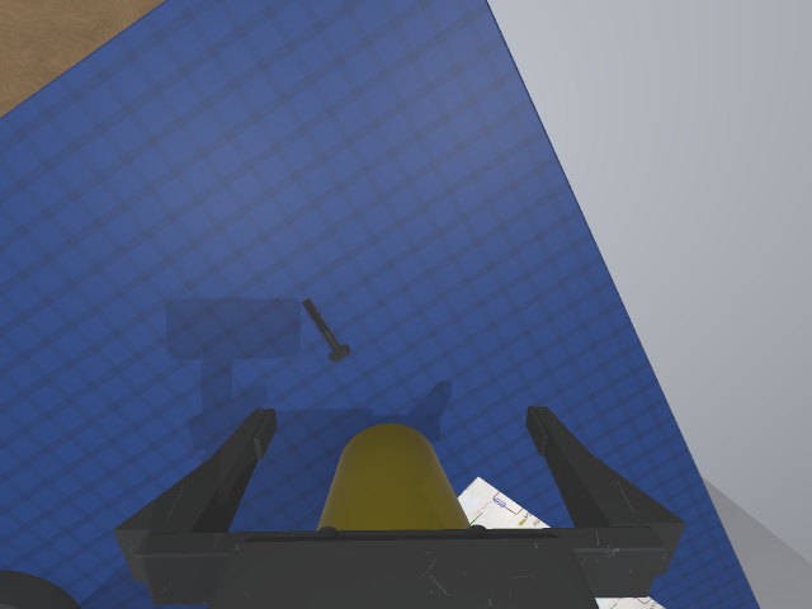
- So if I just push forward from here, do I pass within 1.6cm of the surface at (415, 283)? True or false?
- False.
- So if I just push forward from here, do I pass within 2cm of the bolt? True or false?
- False.
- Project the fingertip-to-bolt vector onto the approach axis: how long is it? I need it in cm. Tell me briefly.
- Still 5.6cm.
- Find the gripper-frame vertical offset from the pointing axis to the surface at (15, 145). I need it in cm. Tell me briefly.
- 10.1cm up in the wrist view.
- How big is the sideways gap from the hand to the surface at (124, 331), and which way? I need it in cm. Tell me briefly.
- Best guess: 14.5cm to the left.
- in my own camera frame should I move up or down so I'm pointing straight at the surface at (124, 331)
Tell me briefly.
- Go up to aim at the surface at (124, 331).
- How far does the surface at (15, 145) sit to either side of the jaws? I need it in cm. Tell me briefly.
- Best guess: 17.4cm to the left.
